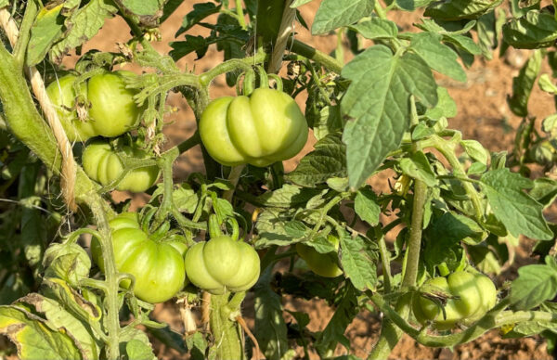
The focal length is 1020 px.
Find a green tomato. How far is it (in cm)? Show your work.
Pixel: (253, 128)
Edges: (200, 132), (306, 124)
Size in pixels = sqrt((306 - 200)^2 + (132 - 124)^2) = 106 px
Physical size ≈ 7.6 cm
Depth = focal length * physical size / size in pixels = 1020 * 7.6 / 106 = 73.1 cm
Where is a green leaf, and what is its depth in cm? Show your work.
Pixel: (380, 105)
Edges: (350, 185), (406, 53)
Size in pixels = sqrt((406 - 350)^2 + (185 - 53)^2) = 143 px
Physical size ≈ 8.8 cm
Depth = focal length * physical size / size in pixels = 1020 * 8.8 / 143 = 62.8 cm
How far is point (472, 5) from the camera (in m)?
0.82
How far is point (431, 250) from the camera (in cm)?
80.7
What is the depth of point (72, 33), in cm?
74.3
